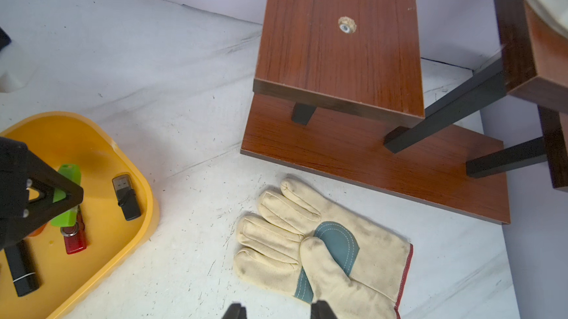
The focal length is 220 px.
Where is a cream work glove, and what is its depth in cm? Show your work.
Location: (324, 258)
Edge pixels: (242, 219), (404, 282)
Size in the image = sqrt((404 - 242)^2 + (282 - 219)^2) = 174 px
Actual size: about 24.6 cm
Depth = focal length * actual size / size in the image = 220 * 24.6 / 174 = 31.1 cm
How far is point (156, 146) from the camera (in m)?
0.305
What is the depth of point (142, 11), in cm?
34.6
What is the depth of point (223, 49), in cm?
35.9
